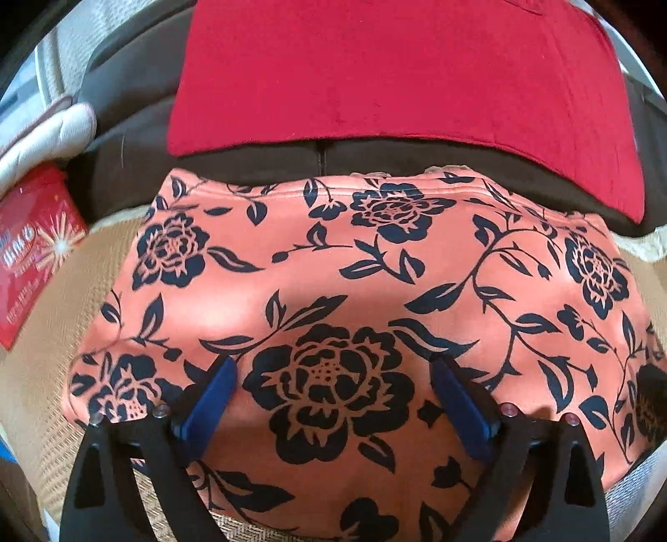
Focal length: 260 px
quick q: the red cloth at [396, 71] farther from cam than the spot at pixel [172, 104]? no
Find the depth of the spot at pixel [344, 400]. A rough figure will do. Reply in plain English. 0.10 m.
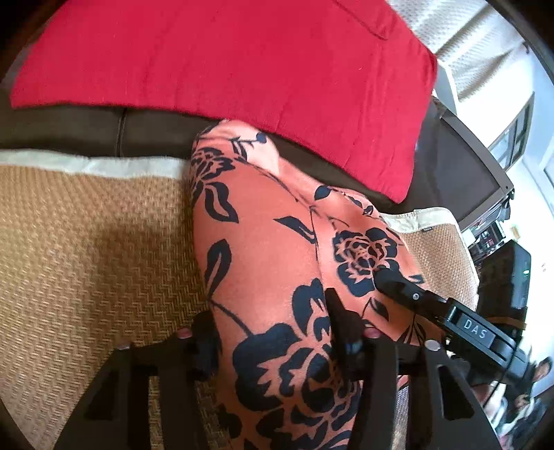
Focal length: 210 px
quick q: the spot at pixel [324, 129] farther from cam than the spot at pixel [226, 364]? yes
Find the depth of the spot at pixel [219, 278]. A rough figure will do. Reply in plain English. 0.09 m.
